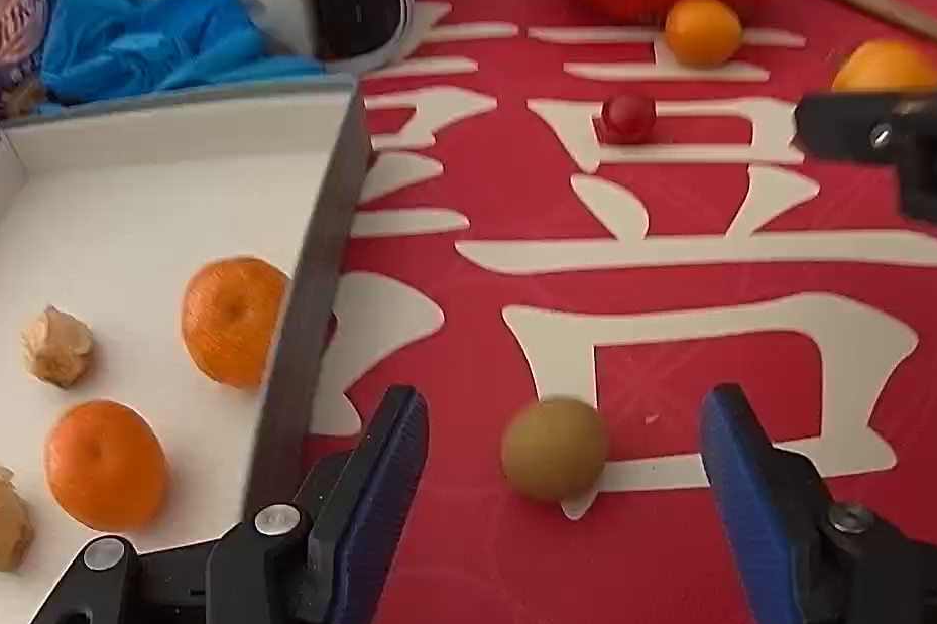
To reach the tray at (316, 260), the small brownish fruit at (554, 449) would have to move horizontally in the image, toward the left.
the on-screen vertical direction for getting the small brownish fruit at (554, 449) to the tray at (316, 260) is up
